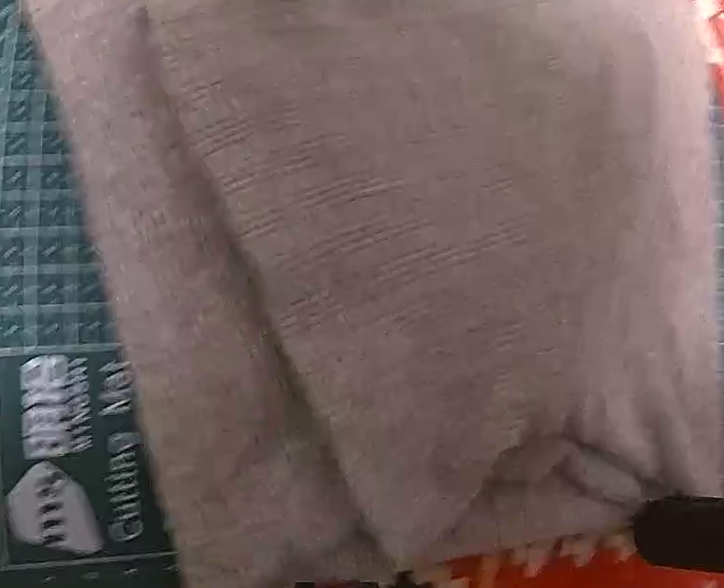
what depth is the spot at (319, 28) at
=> 19.1 centimetres or so.
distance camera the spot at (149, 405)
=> Roughly 15.5 centimetres.
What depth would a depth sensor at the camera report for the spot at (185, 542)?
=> Estimated at 15.1 centimetres.
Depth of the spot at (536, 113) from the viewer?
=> Around 21.5 centimetres.
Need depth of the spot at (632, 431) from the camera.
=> Around 20.2 centimetres.
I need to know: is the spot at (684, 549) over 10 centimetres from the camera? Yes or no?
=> Yes.
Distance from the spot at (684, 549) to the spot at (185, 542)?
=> Around 14.3 centimetres, point to point.
